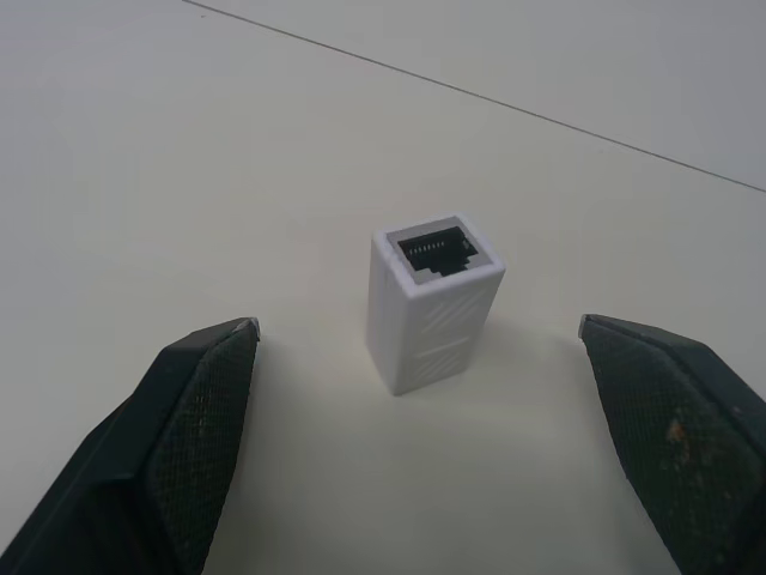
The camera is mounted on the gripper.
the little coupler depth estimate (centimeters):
9
